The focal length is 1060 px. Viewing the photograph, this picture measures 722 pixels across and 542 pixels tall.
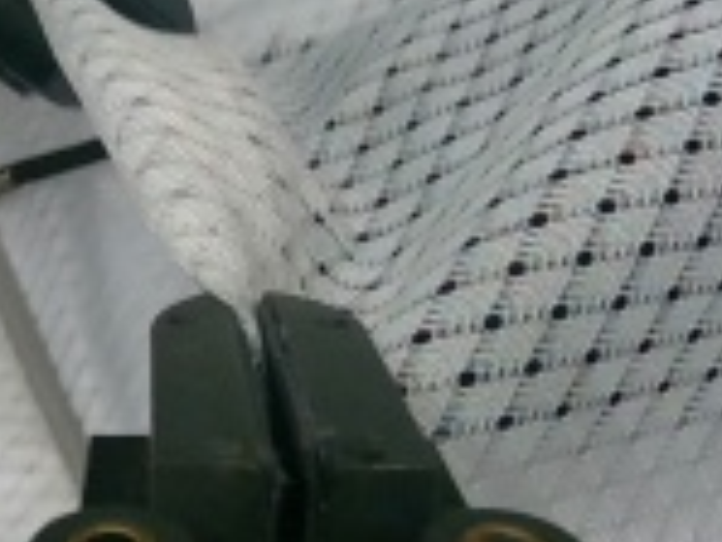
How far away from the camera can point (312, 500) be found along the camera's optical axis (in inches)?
3.08

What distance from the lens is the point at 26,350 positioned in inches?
8.67

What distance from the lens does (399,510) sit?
0.257 ft

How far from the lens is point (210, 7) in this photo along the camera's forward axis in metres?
0.254

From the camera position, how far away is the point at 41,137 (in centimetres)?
24.3

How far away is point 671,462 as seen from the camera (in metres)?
0.192

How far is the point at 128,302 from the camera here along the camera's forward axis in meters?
0.222

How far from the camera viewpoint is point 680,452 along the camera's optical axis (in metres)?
0.192

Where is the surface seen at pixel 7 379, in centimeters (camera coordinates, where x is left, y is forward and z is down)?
(7.5, 21.6, 2.3)

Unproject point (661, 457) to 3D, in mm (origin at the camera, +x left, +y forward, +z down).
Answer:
(-50, 191, 32)

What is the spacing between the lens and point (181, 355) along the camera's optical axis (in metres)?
0.094

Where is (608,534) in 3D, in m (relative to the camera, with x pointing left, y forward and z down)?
(-0.041, 0.190, 0.046)
